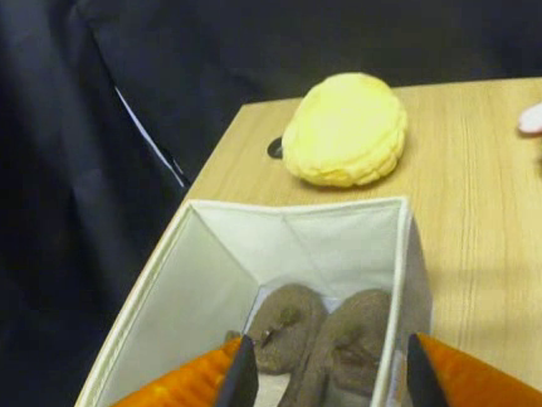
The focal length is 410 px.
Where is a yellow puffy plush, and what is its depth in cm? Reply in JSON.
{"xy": [346, 129], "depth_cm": 47.1}
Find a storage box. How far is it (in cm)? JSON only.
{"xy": [340, 248], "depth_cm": 31.5}
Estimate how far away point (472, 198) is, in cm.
46.7
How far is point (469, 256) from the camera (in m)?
0.41
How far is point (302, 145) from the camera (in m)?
0.49
